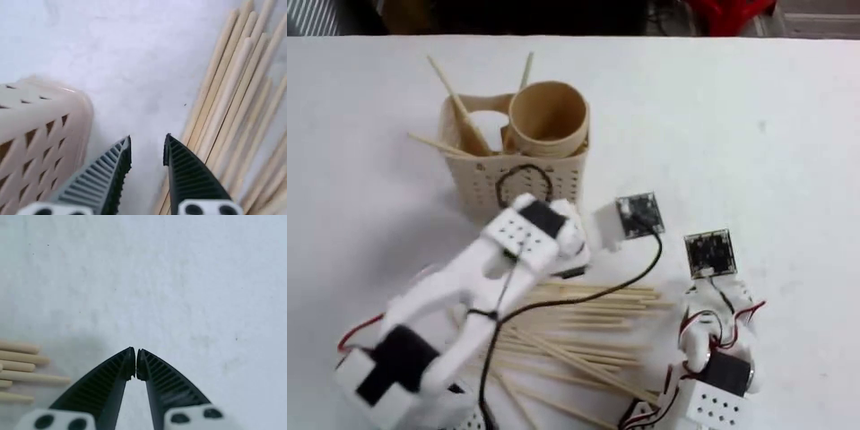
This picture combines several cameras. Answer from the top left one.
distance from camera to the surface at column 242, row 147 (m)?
0.15 metres from the camera.

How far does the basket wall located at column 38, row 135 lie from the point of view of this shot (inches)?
It's about 5 inches away.

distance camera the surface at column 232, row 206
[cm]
7 centimetres.

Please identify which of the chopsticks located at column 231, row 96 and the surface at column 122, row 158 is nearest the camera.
The surface at column 122, row 158, I think.

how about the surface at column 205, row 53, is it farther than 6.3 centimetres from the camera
Yes.

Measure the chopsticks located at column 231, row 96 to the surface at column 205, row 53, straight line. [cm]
Straight line: 4 centimetres.

